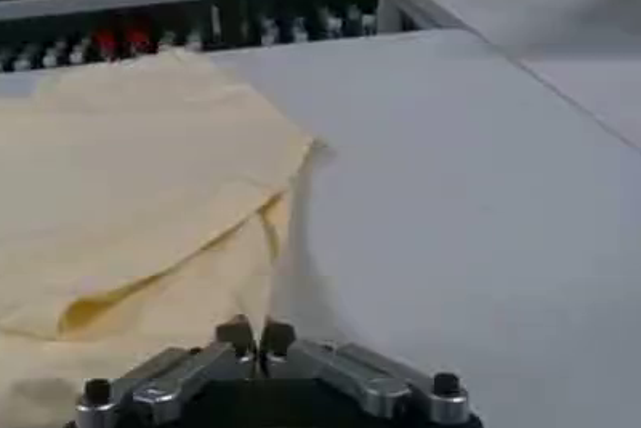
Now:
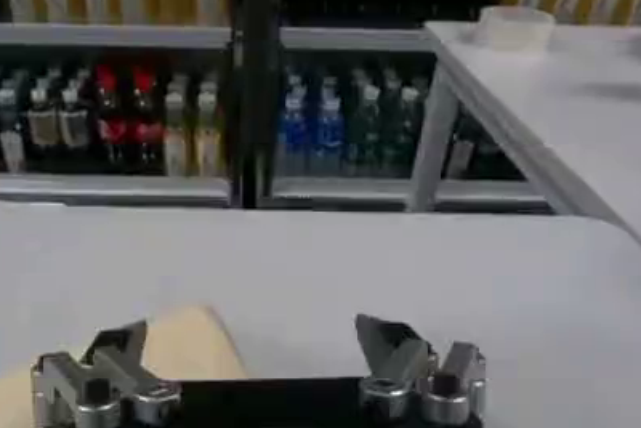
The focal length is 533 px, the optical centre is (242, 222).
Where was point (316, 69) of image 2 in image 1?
[286, 13]
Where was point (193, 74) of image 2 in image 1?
[179, 32]
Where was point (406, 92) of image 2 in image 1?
[365, 18]
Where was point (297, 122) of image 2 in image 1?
hidden
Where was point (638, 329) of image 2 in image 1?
[457, 70]
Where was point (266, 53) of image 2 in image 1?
out of view
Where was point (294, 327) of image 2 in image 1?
[236, 90]
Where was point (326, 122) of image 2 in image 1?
hidden
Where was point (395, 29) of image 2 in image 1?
out of view
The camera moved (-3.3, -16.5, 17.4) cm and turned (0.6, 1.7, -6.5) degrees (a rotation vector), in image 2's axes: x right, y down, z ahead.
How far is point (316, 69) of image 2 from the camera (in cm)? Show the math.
Match in image 1: (286, 13)
Lens distortion: small
Without the rotation = (286, 13) rotated by (-0.6, -1.7, 6.5) degrees = (293, 25)
Disparity in y = 25 - 69 = -44 px
Pixels from centre = 25 - 222 = -197 px
Depth = (focal length × move down - pixels from centre × move ahead) / disparity = (533 × (-16.5) - (-197) × 17.4) / (-44) = (-8794.5 - (-3427.8)) / (-44) = -5366.7 / (-44) = 122.0 cm
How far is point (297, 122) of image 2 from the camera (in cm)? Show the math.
Match in image 1: hidden, so can't triangulate
Depth ≈ 110.9 cm
